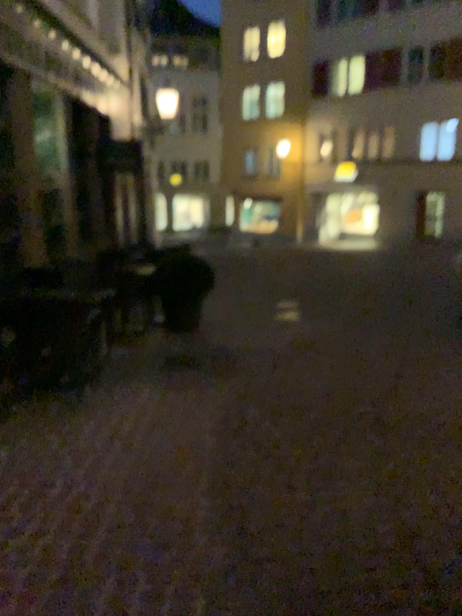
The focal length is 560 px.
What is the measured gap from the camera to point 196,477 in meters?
2.84

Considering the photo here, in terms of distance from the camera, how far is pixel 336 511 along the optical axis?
2458 millimetres

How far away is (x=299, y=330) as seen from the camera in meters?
4.86

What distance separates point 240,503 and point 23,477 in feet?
3.69

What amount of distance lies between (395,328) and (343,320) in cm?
49

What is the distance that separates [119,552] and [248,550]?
51 cm

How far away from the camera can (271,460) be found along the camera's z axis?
2.99 meters

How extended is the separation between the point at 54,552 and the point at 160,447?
111cm

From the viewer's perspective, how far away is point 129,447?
3.28 metres

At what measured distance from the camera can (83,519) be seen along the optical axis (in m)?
2.47

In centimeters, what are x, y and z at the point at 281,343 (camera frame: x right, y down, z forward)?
(42, 30, 461)

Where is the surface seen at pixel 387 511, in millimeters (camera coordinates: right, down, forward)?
(669, 869, 2402)

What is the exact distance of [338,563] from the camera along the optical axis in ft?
6.94

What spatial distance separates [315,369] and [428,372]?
774 mm

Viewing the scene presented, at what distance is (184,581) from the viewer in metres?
2.05

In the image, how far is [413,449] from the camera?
2.76 meters

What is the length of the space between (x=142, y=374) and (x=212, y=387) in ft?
1.96

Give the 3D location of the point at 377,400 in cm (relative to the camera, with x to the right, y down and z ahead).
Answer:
(89, 56, 340)

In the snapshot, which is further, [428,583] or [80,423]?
[80,423]
